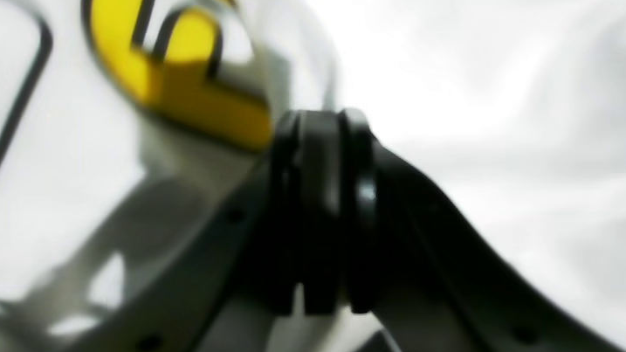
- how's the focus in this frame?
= The whole image is quite blurry, with no crisp detail.
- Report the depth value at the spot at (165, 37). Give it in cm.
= 16.5
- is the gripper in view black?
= Yes, it's black.
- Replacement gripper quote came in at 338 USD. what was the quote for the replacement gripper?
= The quote was 338 USD.
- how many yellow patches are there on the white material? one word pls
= One
